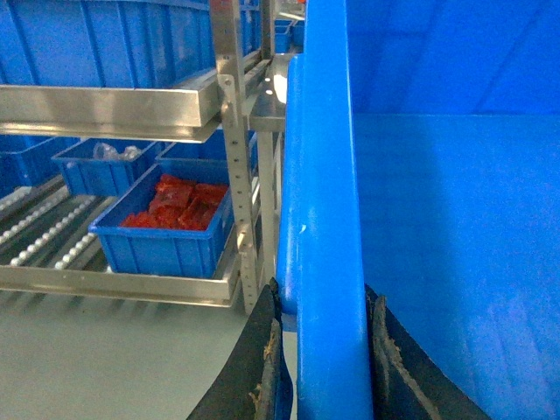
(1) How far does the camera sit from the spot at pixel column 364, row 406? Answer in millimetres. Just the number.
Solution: 69
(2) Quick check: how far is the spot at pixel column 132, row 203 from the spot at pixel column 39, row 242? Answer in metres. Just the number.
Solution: 0.327
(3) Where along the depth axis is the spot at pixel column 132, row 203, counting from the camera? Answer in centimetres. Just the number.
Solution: 113.0
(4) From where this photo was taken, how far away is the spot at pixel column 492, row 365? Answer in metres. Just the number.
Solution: 0.215
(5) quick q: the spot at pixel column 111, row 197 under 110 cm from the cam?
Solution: No
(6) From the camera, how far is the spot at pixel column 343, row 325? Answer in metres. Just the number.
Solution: 0.075
